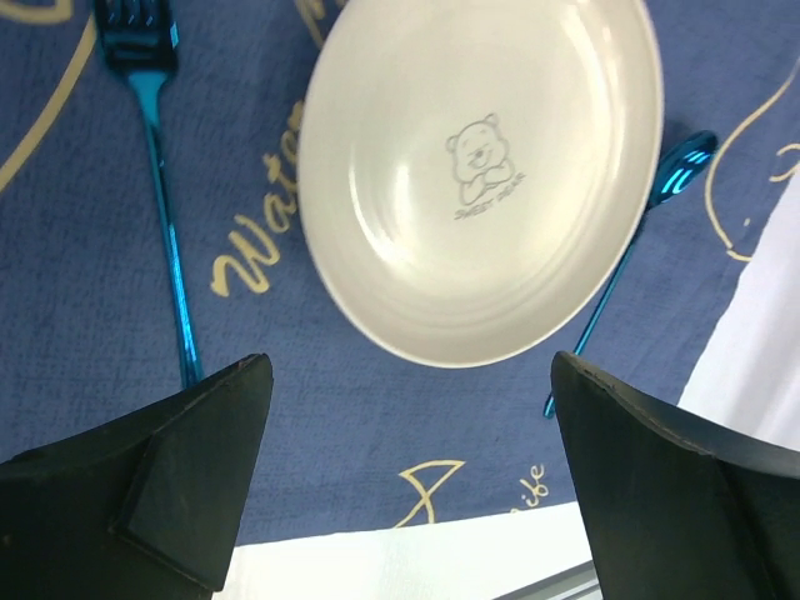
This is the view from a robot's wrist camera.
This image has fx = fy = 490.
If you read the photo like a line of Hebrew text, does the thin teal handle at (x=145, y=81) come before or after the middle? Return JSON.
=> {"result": "after"}
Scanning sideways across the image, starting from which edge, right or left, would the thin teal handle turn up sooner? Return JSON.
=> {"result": "left"}
